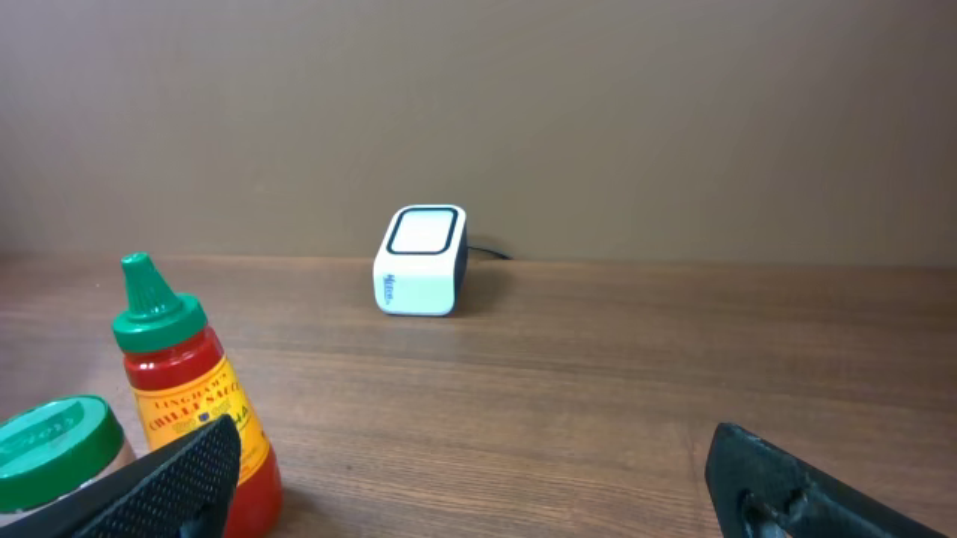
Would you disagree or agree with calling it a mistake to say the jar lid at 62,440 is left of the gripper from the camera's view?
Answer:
disagree
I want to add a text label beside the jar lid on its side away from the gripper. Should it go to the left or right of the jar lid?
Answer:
left
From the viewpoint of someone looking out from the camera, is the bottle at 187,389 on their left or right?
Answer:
left
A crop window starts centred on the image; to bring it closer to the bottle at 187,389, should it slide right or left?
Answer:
left
